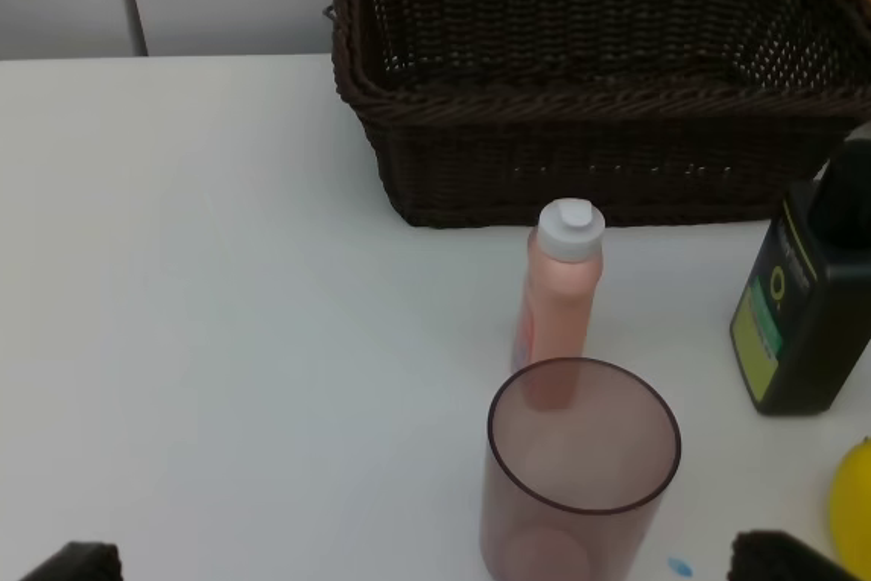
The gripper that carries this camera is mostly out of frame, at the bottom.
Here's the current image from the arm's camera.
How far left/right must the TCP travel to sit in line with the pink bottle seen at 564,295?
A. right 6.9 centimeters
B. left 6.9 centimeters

A

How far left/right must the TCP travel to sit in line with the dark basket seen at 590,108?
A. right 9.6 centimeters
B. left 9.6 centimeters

A

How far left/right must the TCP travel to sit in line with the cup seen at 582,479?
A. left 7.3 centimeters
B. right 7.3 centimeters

B

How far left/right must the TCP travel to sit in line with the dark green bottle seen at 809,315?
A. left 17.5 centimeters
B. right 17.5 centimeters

B

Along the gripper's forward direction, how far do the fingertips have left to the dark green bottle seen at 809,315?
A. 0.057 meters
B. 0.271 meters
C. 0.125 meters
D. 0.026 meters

B

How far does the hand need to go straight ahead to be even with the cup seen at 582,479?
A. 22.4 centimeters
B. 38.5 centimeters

A

